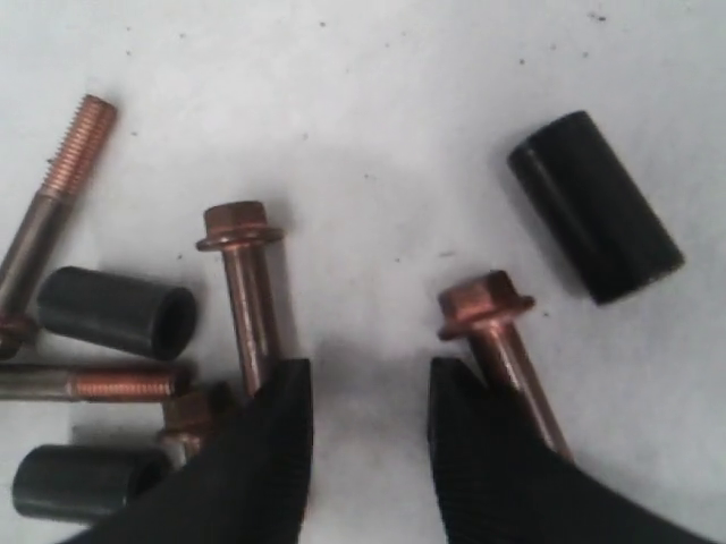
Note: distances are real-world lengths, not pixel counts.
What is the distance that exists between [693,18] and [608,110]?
24 millimetres

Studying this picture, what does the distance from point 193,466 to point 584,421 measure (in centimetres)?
7.8

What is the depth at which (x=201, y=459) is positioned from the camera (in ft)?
0.26

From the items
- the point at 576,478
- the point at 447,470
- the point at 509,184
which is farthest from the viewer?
the point at 509,184

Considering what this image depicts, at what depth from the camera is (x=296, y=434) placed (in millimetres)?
97

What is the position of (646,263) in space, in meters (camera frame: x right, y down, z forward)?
(0.050, 0.003, 0.100)

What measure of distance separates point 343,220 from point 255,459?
66 millimetres

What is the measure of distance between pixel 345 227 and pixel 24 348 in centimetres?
9.7

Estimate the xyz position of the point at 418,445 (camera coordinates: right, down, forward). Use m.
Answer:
(0.012, 0.044, 0.124)

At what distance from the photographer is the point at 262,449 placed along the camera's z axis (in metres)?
0.08

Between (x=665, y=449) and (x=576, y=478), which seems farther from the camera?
(x=665, y=449)

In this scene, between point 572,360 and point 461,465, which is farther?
point 572,360

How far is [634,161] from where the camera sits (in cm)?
11.6

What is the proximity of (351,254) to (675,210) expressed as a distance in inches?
2.70

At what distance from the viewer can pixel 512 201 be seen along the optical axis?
122 mm

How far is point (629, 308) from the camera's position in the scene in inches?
4.52

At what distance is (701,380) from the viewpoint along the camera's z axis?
0.362 feet

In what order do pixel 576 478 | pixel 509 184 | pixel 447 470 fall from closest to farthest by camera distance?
1. pixel 576 478
2. pixel 447 470
3. pixel 509 184

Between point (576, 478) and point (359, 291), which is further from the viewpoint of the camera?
point (359, 291)

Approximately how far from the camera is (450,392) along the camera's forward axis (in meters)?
0.10

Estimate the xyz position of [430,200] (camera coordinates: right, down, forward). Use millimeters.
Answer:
(15, -11, 127)

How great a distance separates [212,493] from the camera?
7.0 centimetres
